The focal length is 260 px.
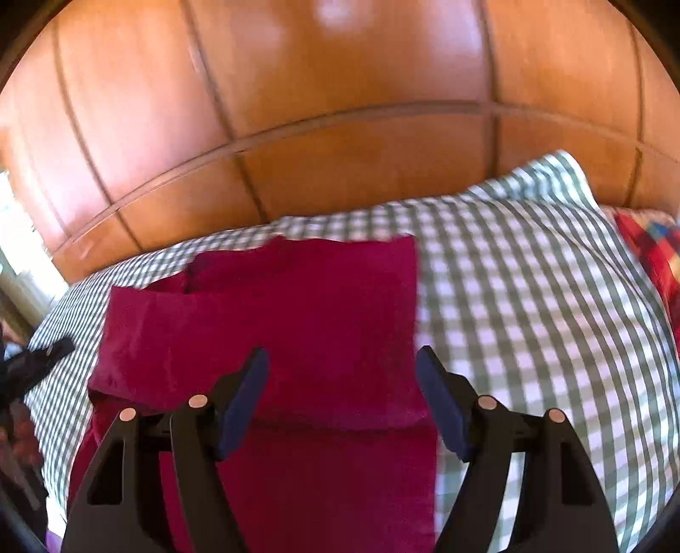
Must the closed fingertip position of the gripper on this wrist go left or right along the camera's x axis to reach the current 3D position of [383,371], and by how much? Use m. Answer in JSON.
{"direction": "right", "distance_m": 0.031}

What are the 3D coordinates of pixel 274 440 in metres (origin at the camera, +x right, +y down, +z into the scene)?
(-0.048, 0.115, 0.167)

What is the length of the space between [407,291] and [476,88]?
32.3 cm

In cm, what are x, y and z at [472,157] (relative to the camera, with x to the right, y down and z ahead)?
(21.0, -20.1, 34.0)

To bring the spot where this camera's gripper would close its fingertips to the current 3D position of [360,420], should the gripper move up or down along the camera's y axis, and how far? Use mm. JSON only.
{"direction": "down", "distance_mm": 58}

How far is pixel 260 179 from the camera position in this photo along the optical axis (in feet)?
1.262

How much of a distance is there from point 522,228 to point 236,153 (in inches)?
17.18

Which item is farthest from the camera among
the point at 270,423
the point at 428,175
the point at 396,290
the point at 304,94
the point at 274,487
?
the point at 428,175

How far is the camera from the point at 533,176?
32.7 cm

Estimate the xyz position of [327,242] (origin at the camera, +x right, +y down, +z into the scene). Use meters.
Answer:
(-0.013, -0.050, 0.303)

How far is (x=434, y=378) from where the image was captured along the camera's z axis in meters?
0.090

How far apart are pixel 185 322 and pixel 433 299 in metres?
0.268

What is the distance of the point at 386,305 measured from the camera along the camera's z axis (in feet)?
0.725

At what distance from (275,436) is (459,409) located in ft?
0.495

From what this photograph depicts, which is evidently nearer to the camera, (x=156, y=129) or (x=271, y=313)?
(x=271, y=313)

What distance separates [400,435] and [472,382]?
81 mm

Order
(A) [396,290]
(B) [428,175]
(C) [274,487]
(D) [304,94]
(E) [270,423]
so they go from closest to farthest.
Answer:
(C) [274,487]
(E) [270,423]
(A) [396,290]
(D) [304,94]
(B) [428,175]

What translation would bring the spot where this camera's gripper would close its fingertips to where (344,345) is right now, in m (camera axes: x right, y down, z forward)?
(0.004, 0.011, 0.073)

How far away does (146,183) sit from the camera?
380 millimetres

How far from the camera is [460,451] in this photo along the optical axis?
0.061m

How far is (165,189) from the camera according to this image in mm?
391

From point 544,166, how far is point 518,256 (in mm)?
219

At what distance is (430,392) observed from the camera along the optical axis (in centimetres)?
9.2

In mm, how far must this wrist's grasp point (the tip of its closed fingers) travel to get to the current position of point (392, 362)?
71

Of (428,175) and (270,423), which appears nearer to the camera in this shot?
(270,423)

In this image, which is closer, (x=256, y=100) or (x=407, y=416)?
(x=407, y=416)

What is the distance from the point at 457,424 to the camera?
6.7 cm
